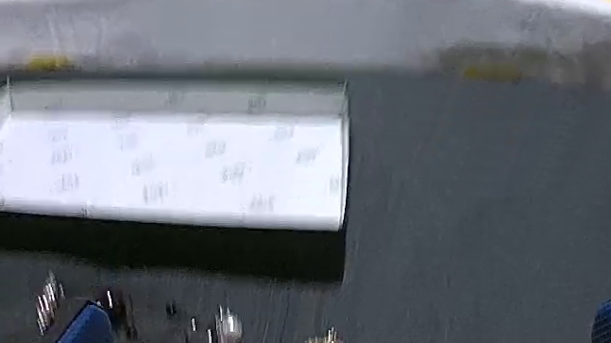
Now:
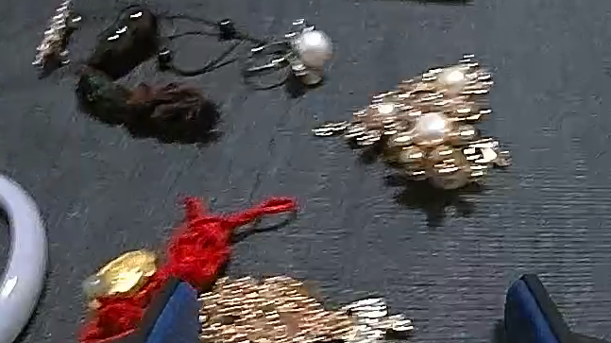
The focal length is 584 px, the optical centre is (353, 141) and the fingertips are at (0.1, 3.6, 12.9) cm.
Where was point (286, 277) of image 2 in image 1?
out of view
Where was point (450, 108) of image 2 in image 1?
out of view
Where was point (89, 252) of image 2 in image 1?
out of view
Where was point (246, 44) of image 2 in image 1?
[185, 323]
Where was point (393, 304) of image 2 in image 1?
out of view
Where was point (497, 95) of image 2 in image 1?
out of view
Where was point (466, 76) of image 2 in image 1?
out of view
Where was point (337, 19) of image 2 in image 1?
[247, 303]
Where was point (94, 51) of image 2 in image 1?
[79, 319]
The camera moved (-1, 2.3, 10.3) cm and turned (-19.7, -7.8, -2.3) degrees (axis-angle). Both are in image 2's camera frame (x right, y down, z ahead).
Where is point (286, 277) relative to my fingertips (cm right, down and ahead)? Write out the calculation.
Match in image 1: out of view, so can't triangulate
Depth by eye ~ 13.5 cm
Right of the camera = (x - centre x) * depth / focal length = (286 - 353) * 13.5 / 584 = -1.5 cm
Down from the camera = (y - centre y) * depth / focal length = (277 - 141) * 13.5 / 584 = 3.1 cm
Offset = (right, down, depth) - fingertips = (-1.5, 3.1, 13.5) - (0.1, 3.6, 12.9) = (-1.6, -0.5, 0.6) cm
Between the fingers? maybe
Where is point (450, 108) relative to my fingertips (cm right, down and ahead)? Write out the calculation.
Match in image 1: out of view, so can't triangulate
Depth by eye ~ 15.3 cm
Right of the camera = (x - centre x) * depth / focal length = (450 - 353) * 15.3 / 584 = 2.5 cm
Down from the camera = (y - centre y) * depth / focal length = (108 - 141) * 15.3 / 584 = -0.9 cm
Offset = (right, down, depth) - fingertips = (2.5, -0.9, 15.3) - (0.1, 3.6, 12.9) = (2.4, -4.5, 2.4) cm
Between the fingers? no
